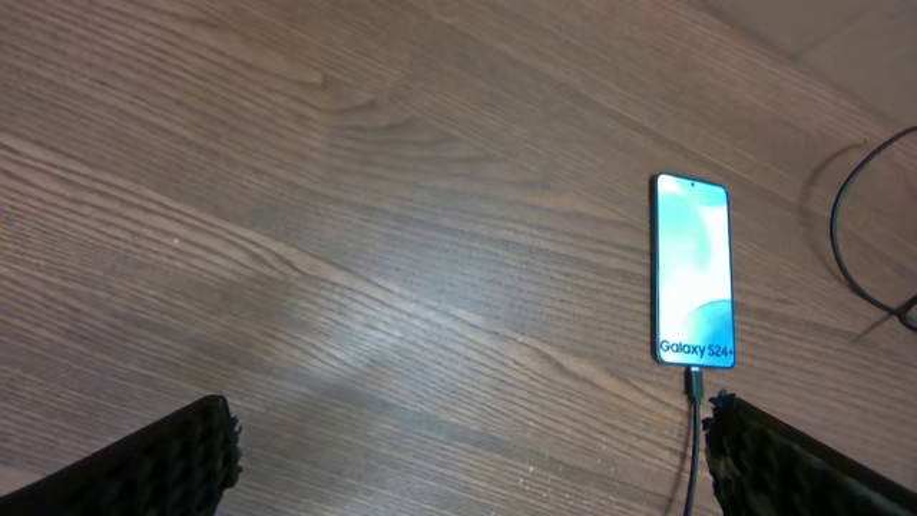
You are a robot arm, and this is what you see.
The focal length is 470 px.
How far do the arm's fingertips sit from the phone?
Estimated at 0.351 m.
